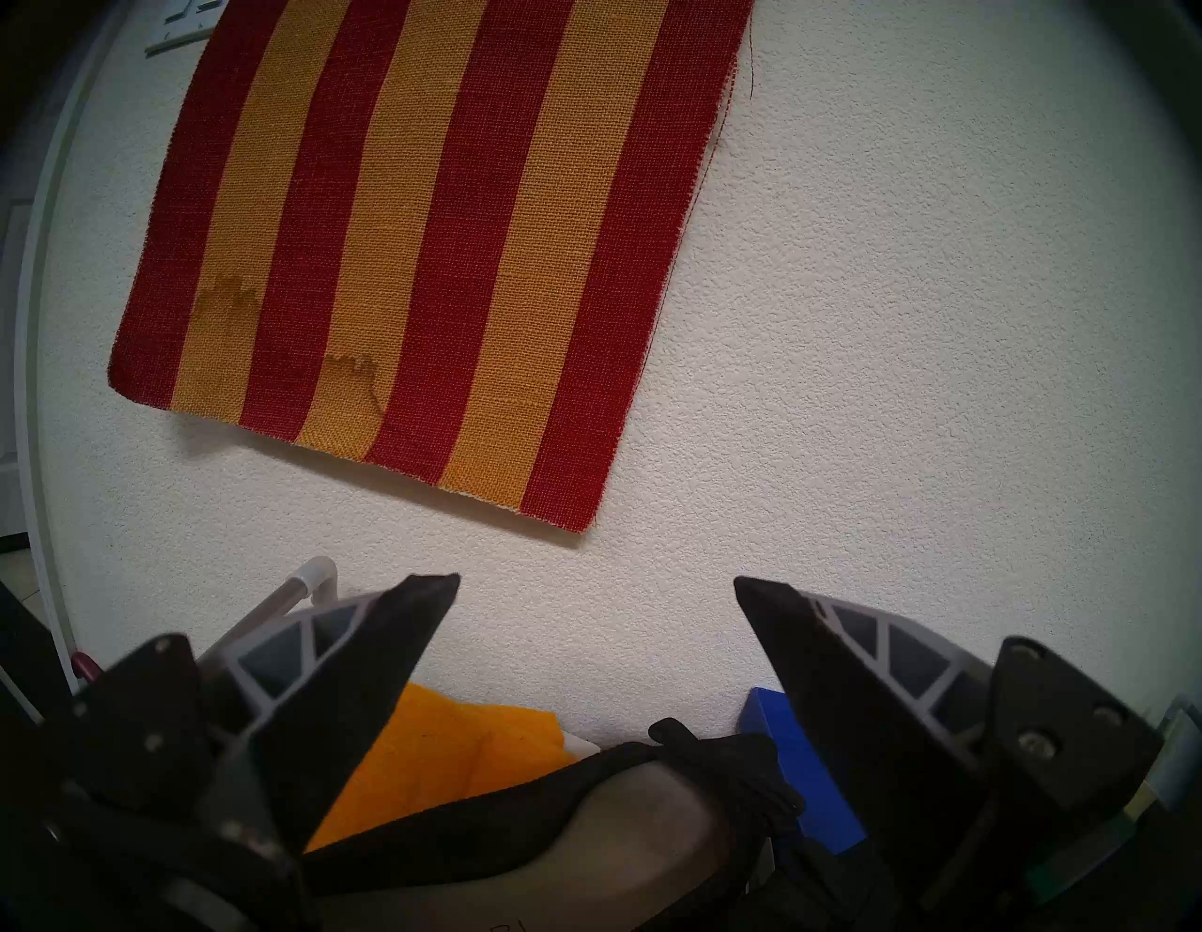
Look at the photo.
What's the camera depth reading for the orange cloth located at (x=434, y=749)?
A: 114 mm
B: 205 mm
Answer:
B
